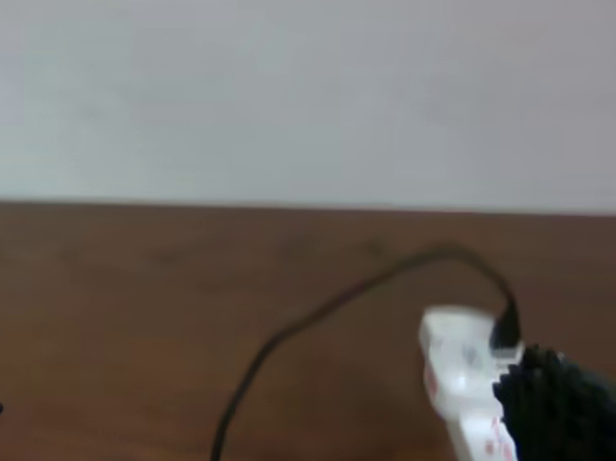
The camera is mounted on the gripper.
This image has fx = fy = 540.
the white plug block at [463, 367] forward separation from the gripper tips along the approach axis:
7.8 in
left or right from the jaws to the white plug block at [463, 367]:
right
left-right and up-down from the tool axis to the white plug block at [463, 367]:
right 5.9 in, then down 6.5 in
